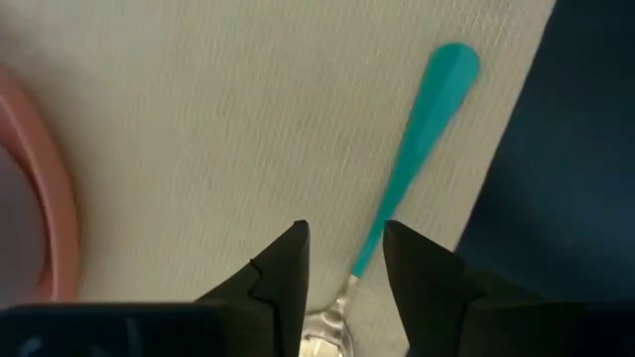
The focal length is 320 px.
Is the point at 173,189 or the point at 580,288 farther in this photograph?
the point at 173,189

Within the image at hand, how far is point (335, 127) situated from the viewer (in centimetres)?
15.2

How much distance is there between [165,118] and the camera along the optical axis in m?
0.17

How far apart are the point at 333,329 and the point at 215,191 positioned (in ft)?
0.32

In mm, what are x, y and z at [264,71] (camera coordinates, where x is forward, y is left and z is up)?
(155, 27, 53)

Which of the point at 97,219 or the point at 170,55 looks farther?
the point at 97,219

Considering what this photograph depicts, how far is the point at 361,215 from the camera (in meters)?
0.16

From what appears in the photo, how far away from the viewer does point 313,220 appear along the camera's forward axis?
0.16 m

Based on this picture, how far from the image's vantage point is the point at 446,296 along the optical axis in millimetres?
65

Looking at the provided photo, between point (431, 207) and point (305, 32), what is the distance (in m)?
0.10

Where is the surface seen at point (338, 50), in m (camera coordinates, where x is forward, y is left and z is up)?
(0.144, -0.008, 0.059)

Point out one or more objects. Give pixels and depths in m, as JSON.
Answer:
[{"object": "teal handle", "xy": [428, 112], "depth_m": 0.140}]

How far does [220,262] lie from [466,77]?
154 millimetres

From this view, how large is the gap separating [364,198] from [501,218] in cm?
6.3

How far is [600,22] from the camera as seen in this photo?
12.6 centimetres

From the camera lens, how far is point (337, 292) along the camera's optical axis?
0.544 ft

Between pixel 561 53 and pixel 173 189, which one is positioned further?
pixel 173 189

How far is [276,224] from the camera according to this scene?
0.551 feet
